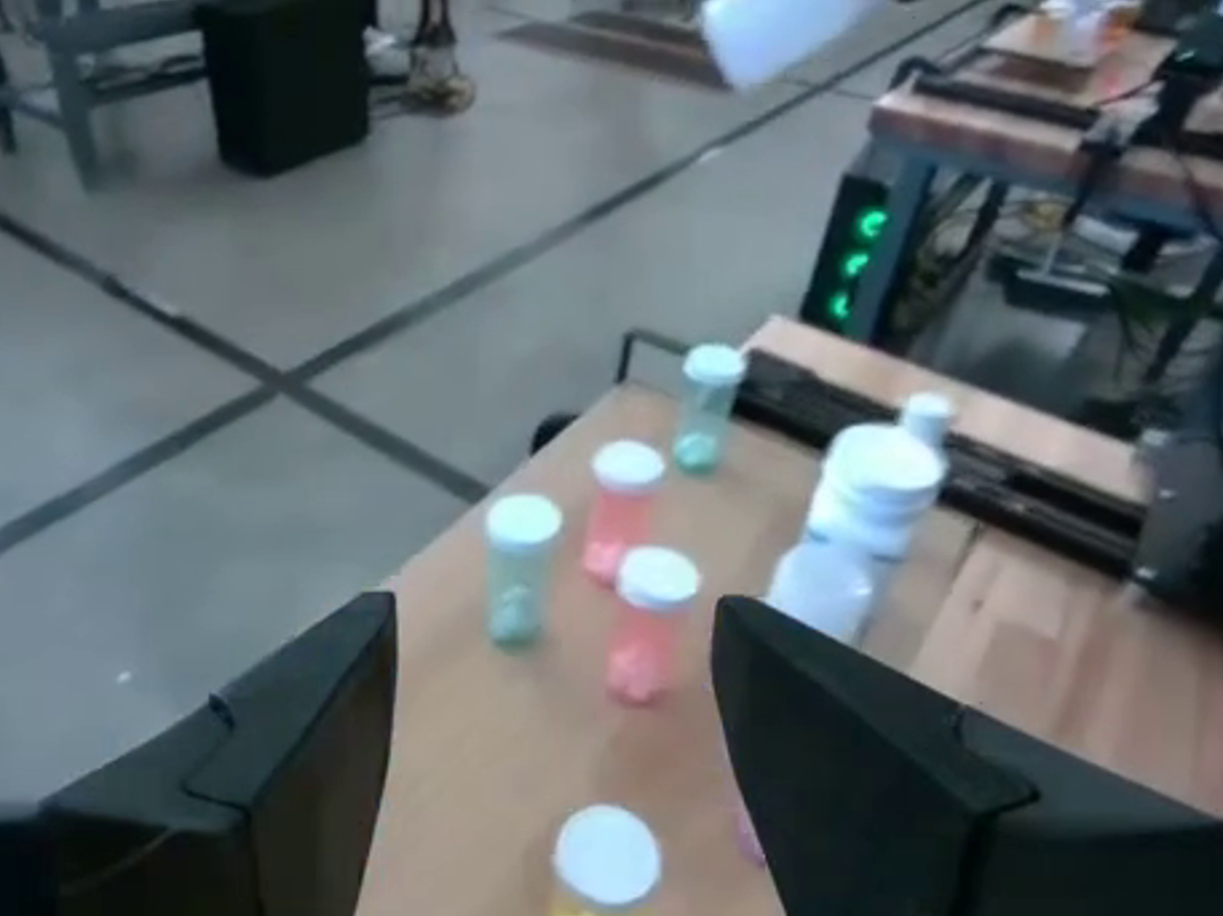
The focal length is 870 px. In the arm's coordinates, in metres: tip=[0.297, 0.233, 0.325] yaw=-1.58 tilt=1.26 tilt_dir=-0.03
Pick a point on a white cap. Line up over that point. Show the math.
White cap: at (608, 850)
Going straight down, the gripper lands: below the picture
Offset right in the picture ≈ 0.025 m
Offset up in the picture ≈ 0.044 m
Picture right, in the arm's axes = (cos(yaw), sin(yaw)) = (cos(-1.58), sin(-1.58)) = (-0.009, -1.000)
Picture up, in the arm's axes = (-sin(yaw), cos(yaw)) = (1.000, -0.009)
Move = offset right * picture right + offset up * picture up = 0.025 * (-0.009, -1.000) + 0.044 * (1.000, -0.009) = (0.044, -0.025) m
Goal = tip + move = (0.297, 0.233) + (0.044, -0.025) = (0.341, 0.208) m
Distance to move = sqrt(0.044^2 + (-0.025)^2) = 0.051 m
Lined up before moving (within 0.02 m)? 0.051 >= 0.02, so no
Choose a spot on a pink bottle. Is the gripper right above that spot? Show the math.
Pink bottle: at (627, 462)
Going straight down, the gripper lands: below the picture
Offset right in the picture ≈ 0.049 m
Offset up in the picture ≈ 0.208 m
Picture right, in the arm's axes = (cos(yaw), sin(yaw)) = (cos(-1.58), sin(-1.58)) = (-0.009, -1.000)
Picture up, in the arm's axes = (-sin(yaw), cos(yaw)) = (1.000, -0.009)
Move = offset right * picture right + offset up * picture up = 0.049 * (-0.009, -1.000) + 0.208 * (1.000, -0.009) = (0.208, -0.051) m
Goal = tip + move = (0.297, 0.233) + (0.208, -0.051) = (0.505, 0.182) m
Distance to move = sqrt(0.208^2 + (-0.051)^2) = 0.214 m
Lined up (within 0.02 m)? 0.214 >= 0.02, so no
